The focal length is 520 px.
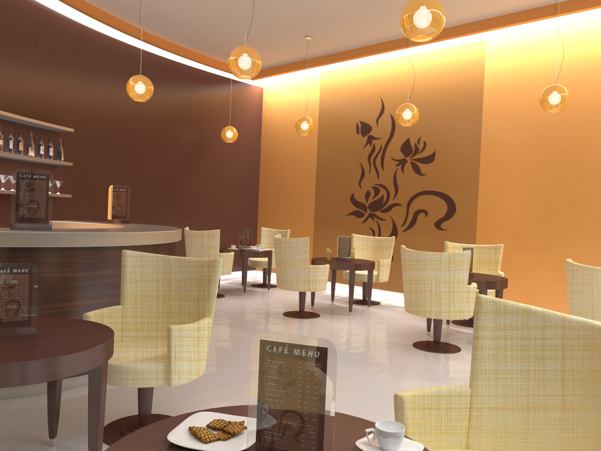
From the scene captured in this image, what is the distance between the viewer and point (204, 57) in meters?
9.16

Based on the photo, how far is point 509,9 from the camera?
6.62 m

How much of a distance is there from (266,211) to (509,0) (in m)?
5.75

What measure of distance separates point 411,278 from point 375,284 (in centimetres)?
357

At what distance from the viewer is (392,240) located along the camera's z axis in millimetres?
7743

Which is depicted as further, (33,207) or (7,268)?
(33,207)

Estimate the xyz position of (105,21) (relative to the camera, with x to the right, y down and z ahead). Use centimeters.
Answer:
(-274, -286, 730)

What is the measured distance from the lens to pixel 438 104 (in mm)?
7899

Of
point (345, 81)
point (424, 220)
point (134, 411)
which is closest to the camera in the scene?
point (134, 411)

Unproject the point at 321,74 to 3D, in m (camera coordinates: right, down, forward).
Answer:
(0.38, -2.76, 9.49)

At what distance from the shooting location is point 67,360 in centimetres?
211

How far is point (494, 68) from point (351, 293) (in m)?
3.76

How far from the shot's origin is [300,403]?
3.90 ft

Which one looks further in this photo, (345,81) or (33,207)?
(345,81)

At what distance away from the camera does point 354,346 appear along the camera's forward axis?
203 inches

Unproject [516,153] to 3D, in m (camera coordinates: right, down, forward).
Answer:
(2.95, -0.98, 7.10)

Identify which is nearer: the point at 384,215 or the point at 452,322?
the point at 452,322

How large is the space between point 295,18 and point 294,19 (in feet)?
0.16

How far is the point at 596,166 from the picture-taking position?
6.44 meters

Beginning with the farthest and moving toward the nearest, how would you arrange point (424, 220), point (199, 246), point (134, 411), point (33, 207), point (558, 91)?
1. point (424, 220)
2. point (199, 246)
3. point (558, 91)
4. point (33, 207)
5. point (134, 411)

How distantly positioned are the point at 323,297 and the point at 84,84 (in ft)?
15.3

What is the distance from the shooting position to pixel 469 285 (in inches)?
196

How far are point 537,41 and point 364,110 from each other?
9.33 ft
